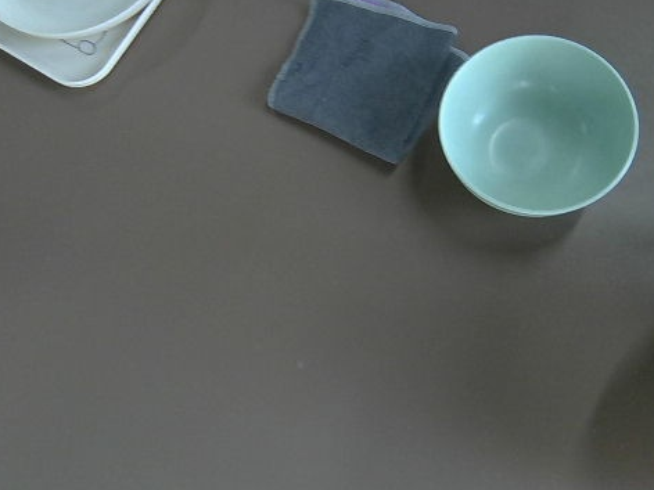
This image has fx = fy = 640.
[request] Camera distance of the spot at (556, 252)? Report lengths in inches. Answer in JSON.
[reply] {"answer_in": 18.6}
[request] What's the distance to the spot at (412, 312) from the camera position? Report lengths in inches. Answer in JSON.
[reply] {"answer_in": 18.8}
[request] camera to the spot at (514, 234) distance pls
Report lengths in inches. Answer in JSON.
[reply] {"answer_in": 18.9}
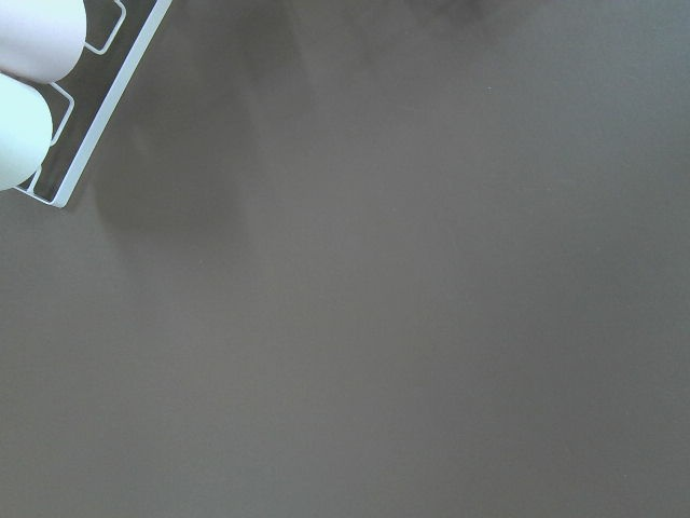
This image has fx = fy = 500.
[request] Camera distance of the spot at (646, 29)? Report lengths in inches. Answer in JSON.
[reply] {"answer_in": 14.7}
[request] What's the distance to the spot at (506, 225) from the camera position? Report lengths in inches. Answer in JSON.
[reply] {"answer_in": 14.6}
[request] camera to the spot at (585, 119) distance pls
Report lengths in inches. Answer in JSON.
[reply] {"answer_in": 14.6}
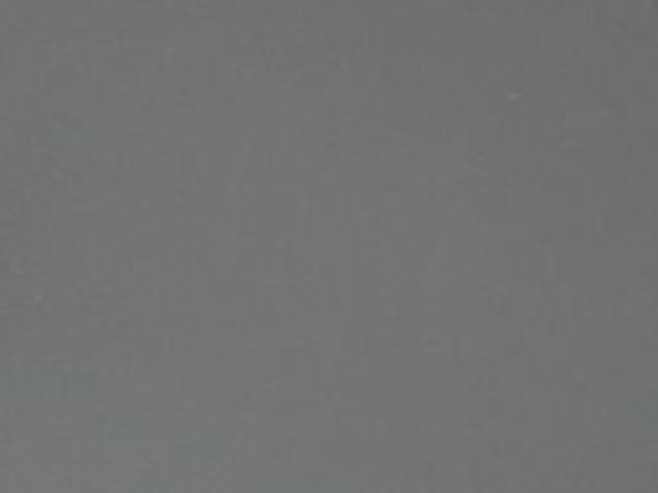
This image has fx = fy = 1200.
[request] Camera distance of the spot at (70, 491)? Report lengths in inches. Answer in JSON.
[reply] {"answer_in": 13.4}
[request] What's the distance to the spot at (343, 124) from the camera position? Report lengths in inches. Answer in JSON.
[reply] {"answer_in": 12.7}
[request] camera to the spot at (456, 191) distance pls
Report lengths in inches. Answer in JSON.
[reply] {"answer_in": 12.6}
